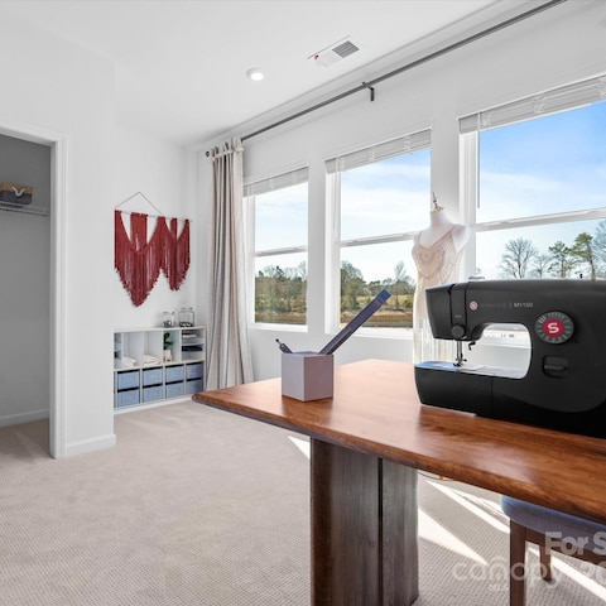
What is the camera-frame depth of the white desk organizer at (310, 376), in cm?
113.3
